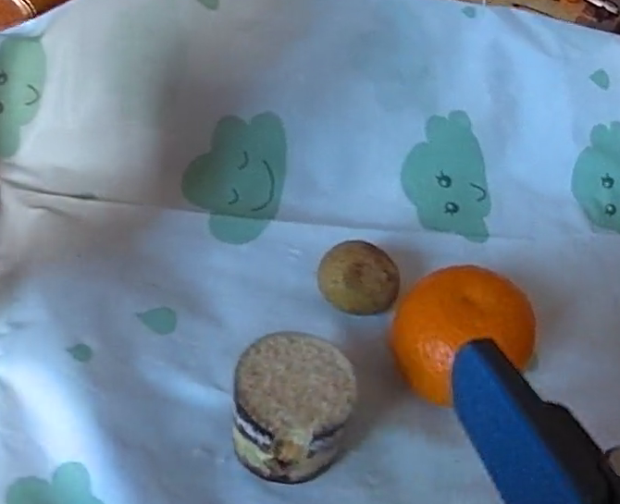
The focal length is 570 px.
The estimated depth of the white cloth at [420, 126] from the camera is 254 millimeters.
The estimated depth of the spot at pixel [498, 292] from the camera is 170 millimeters.
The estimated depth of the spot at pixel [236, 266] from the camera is 210 millimeters.
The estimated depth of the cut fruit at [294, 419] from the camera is 136 millimeters.
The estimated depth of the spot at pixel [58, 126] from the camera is 230 millimeters.
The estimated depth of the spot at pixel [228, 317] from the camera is 192 millimeters.
